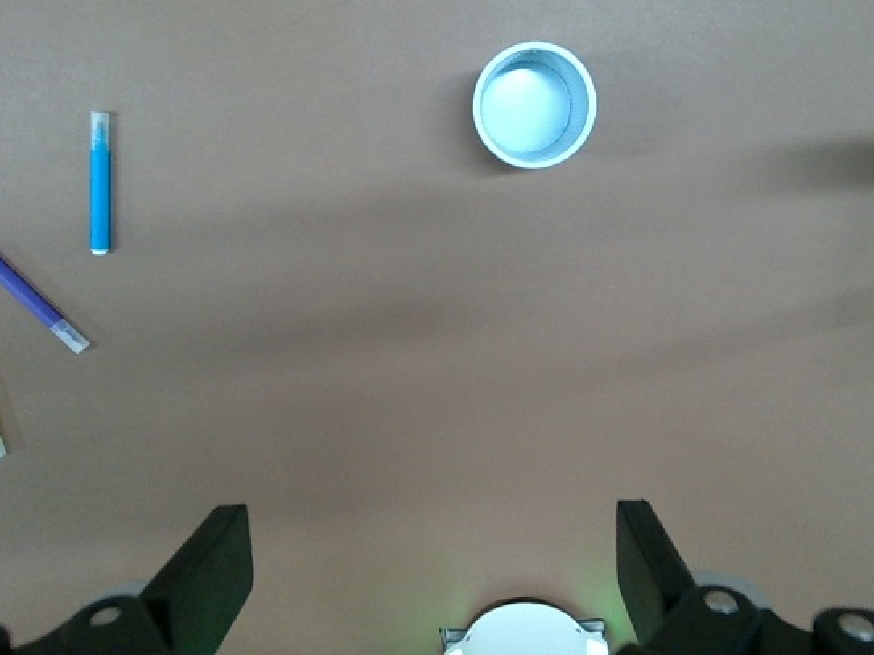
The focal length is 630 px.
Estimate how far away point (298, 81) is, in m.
0.545
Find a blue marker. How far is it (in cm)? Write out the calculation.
Position in the image: (102, 218)
Endpoints: (101, 111), (101, 255)
Apparent span = 255 − 111 = 144 px
Real span ≈ 13.1 cm
Depth = focal length × real span ÷ apparent span = 630 × 13.1 ÷ 144 = 57.3 cm
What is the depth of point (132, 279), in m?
0.601
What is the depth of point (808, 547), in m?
0.673
